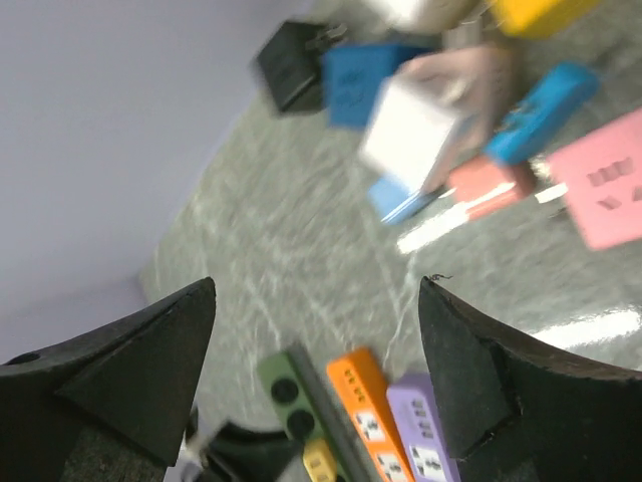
Operator: Tell me the distance from the viewpoint to pixel x=287, y=424.
Robot: 20.2 in
Operator: What's the distance to pixel x=533, y=43 from the camera position?
Robot: 9.8 in
Operator: Looking at this photo, what's the depth of pixel x=409, y=208?
Robot: 12.6 in
Operator: I'm trying to figure out how much farther back pixel x=183, y=204 is than pixel x=408, y=172. Any idea?
Robot: 16.2 in
Operator: Can you tell how far pixel x=157, y=258 is from the camera?
Robot: 31.7 in
Operator: Tell me the distance between pixel x=183, y=204 and pixel x=157, y=258.
Robot: 8.2 in
Operator: How far off is pixel x=585, y=22 from whoever took this picture?
Robot: 9.0 in
